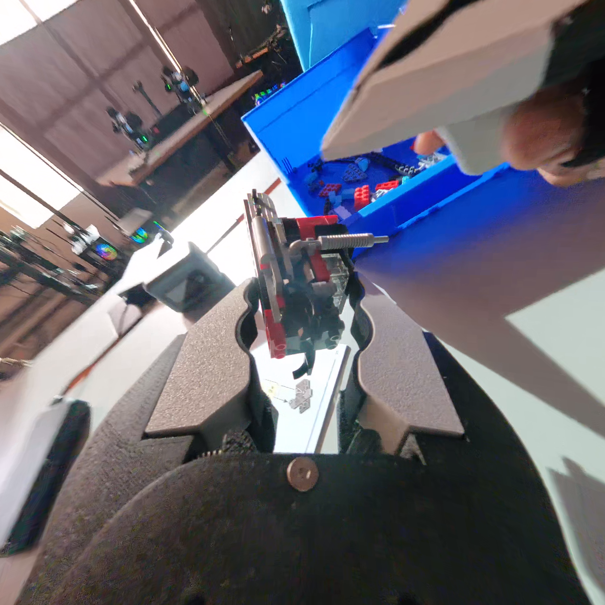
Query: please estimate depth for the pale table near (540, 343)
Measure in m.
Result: It's roughly 0.154 m from the lens.
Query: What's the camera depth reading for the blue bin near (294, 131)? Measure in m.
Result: About 0.399 m from the camera.
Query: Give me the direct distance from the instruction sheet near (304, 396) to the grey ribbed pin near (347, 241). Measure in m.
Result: Around 0.128 m.
